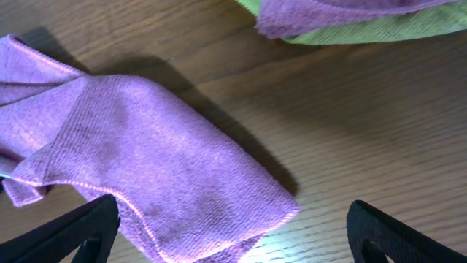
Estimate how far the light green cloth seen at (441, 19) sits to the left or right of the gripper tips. 12.7 centimeters to the right, approximately.
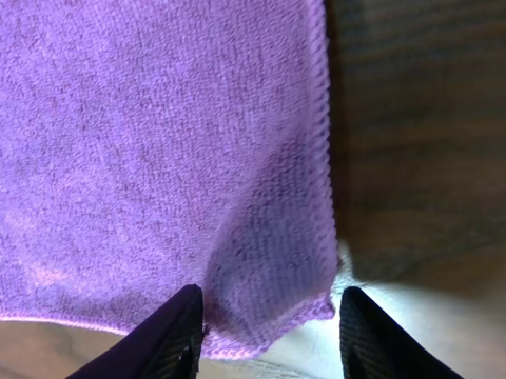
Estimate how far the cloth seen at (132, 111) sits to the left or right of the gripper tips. 4.5 centimeters to the left, approximately.
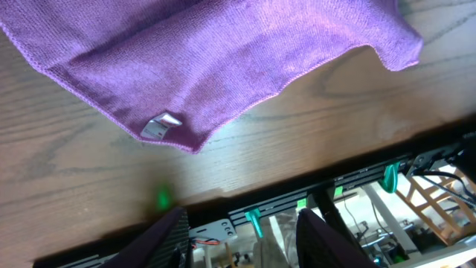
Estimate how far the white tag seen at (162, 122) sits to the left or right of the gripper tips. 7.3 centimeters to the left, approximately.
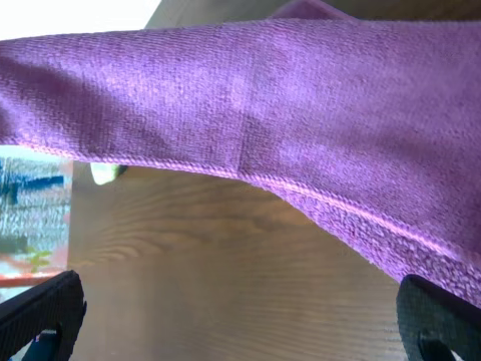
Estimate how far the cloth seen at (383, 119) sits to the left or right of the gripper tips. 5.6 centimeters to the right, approximately.
